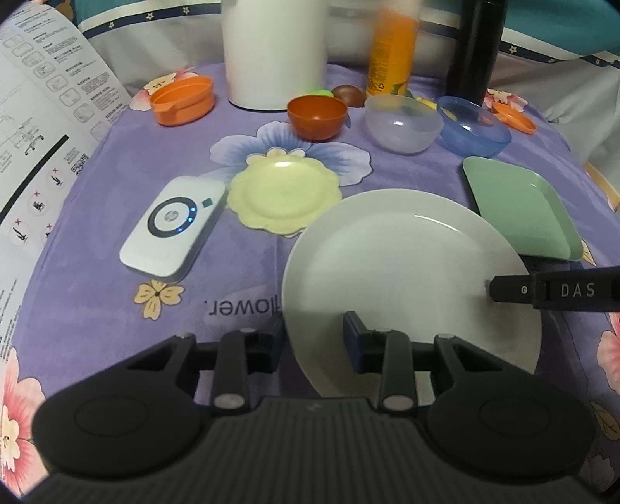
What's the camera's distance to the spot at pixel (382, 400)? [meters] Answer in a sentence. It's roughly 0.063 metres from the lens.
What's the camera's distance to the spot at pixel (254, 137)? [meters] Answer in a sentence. It's roughly 0.306 metres from the lens.
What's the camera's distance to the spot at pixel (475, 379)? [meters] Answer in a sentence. It's roughly 0.062 metres from the lens.
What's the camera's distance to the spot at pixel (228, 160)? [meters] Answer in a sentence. It's roughly 0.278 metres from the lens.
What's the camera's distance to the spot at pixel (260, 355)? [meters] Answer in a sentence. It's roughly 0.102 metres from the lens.
